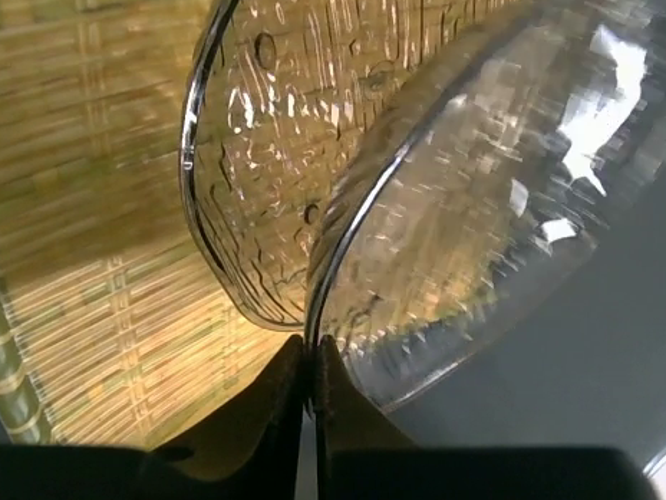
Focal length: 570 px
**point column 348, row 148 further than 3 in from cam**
yes

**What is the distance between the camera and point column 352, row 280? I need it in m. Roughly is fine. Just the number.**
0.15

